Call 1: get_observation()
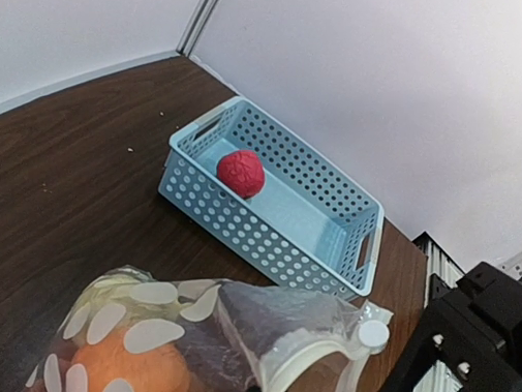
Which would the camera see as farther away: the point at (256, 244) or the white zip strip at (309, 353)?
The point at (256, 244)
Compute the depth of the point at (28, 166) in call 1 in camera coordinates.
35.2 centimeters
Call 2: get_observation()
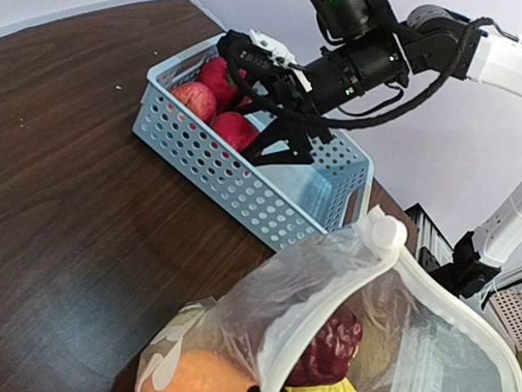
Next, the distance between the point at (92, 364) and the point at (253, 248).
22.1 centimeters
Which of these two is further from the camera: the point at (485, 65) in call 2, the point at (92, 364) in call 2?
The point at (485, 65) in call 2
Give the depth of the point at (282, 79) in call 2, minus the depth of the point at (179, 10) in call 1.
-31.5 centimeters
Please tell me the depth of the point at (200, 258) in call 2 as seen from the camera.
35.1 centimeters
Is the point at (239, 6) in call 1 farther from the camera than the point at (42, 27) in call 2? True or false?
True
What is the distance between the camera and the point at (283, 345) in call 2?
8.9 centimeters
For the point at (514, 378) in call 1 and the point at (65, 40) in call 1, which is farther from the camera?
The point at (65, 40) in call 1
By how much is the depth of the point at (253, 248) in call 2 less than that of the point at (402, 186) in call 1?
32.2 centimeters
